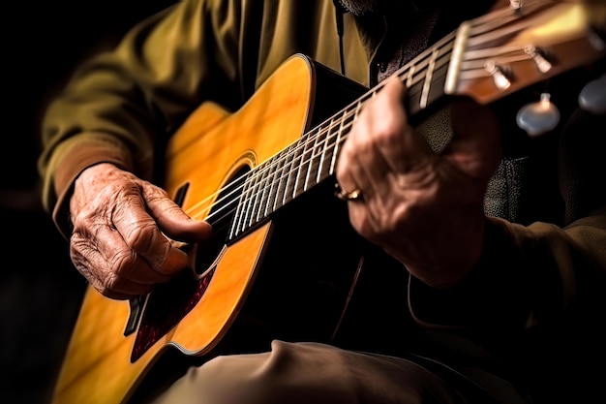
A string stretched from the tuning peg at <538, 116> to the point at <377, 110> would measure 87 millimeters.
A string stretched from the point at <429, 93> to the point at <159, 322> would measure 328 millimeters.
Out of the point at <159, 322> and the tuning peg at <538, 116>, closest to the camera is the tuning peg at <538, 116>.
Seen from the camera, the point at <429, 93> lies at a depth of 555 millimeters.
Measured from the camera, the closer of the point at <256, 305> and the point at <377, 110> is the point at <377, 110>.
